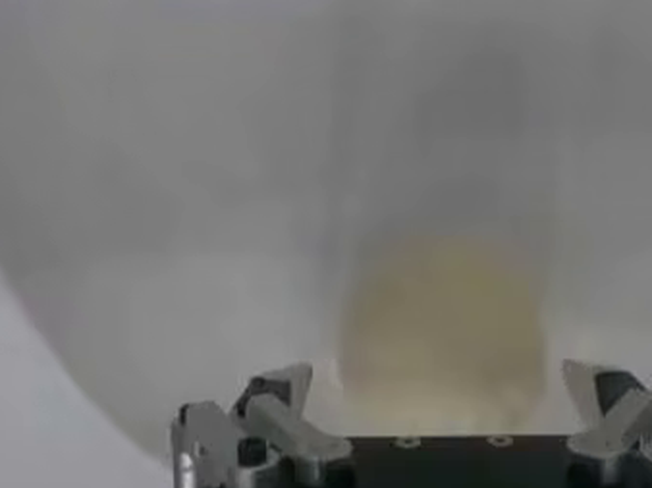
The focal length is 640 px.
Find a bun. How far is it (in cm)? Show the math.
Position in the image: (444, 323)
Edge pixels: (340, 334), (543, 334)
Size in the image = 543 − 340 = 203 px
Real size ≈ 8.1 cm
Depth = focal length × real size ÷ size in the image = 640 × 8.1 ÷ 203 = 25.5 cm
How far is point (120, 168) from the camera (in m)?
0.222
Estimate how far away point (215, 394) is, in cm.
23.6
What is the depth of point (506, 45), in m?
0.241
